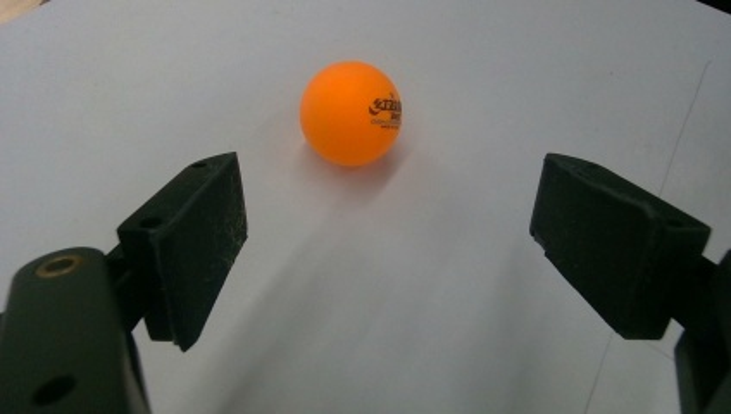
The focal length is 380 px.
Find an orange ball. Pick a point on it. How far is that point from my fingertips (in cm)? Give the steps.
Where the fingertips would meet: pixel (381, 190), depth ≈ 10.8 cm
Orange ball: pixel (350, 100), depth ≈ 12.8 cm
Ahead = object depth − fingertip depth = 12.8 − 10.8 = 2.0 cm
Right of the fingertips ≈ -1.0 cm
Down from the fingertips ≈ -3.2 cm
Distance = √(ahead² + right² + down²) = √(2.0² + (-1.0)² + (-3.2)²) = 3.9 cm
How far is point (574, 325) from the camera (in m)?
0.138
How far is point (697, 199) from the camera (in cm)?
17.2
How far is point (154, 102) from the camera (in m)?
0.165
